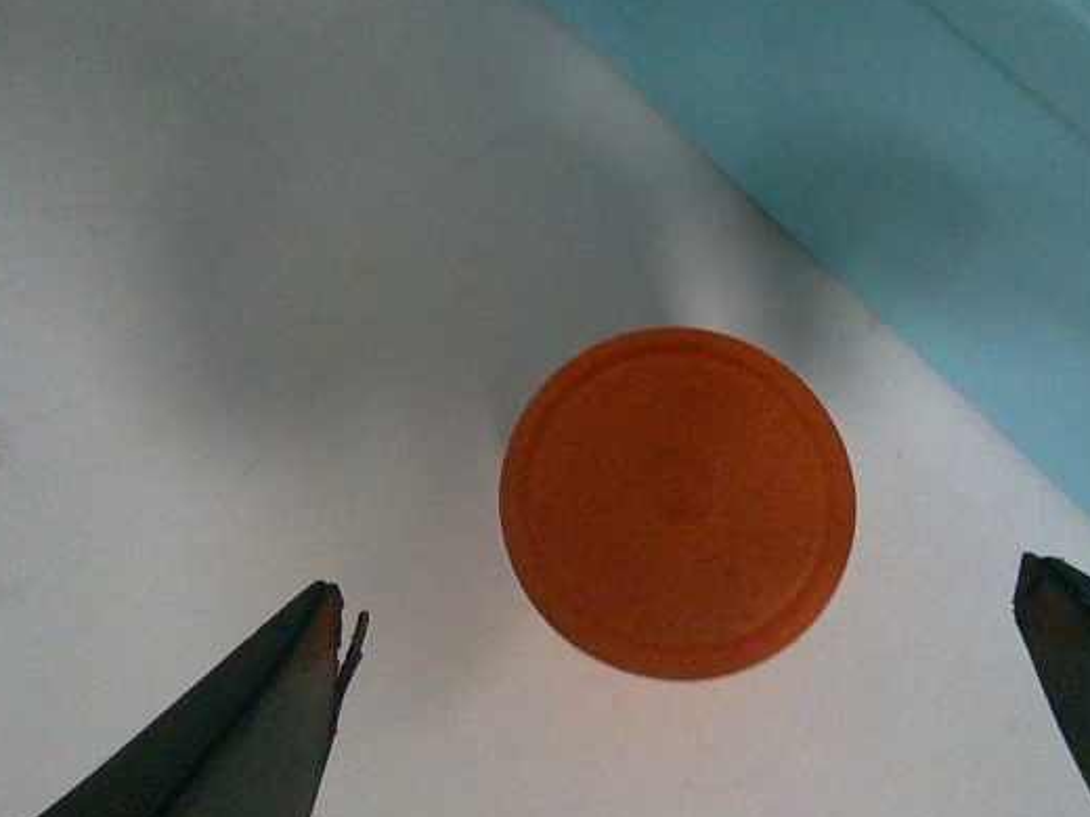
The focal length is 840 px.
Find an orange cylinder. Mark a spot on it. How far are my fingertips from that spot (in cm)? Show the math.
Where the fingertips would meet: pixel (644, 589), depth ≈ 10.0 cm
Orange cylinder: pixel (678, 501), depth ≈ 10.7 cm
Forward = object depth - fingertip depth = 10.7 - 10.0 = 0.7 cm
Right of the fingertips ≈ 0.5 cm
Down from the fingertips ≈ -1.0 cm
Total distance = sqrt(forward^2 + right^2 + down^2) = sqrt(0.7^2 + 0.5^2 + (-1.0)^2) = 1.3 cm
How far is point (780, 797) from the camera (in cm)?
17.5
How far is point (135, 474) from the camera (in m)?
0.18
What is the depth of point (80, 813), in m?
0.07
